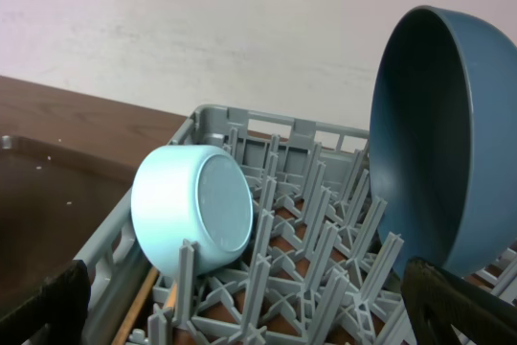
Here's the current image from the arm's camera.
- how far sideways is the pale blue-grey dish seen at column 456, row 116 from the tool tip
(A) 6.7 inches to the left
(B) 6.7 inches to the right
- B
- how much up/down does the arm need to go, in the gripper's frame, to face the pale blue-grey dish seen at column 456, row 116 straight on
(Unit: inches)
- 0.3 inches up
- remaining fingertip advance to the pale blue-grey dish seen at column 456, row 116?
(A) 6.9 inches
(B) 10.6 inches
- A
